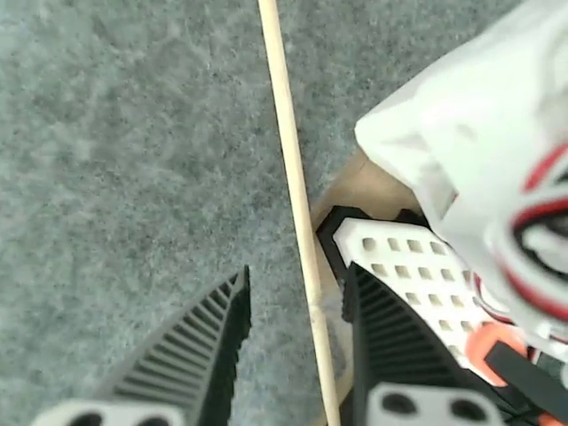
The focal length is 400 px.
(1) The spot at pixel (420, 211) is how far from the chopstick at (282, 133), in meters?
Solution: 0.063 m
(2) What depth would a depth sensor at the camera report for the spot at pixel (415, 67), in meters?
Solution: 0.123 m
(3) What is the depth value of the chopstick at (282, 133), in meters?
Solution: 0.120 m
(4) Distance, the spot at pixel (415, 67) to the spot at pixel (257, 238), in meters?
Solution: 0.072 m
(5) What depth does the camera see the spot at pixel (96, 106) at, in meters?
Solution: 0.117 m
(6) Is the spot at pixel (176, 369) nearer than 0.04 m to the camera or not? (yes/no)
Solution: no
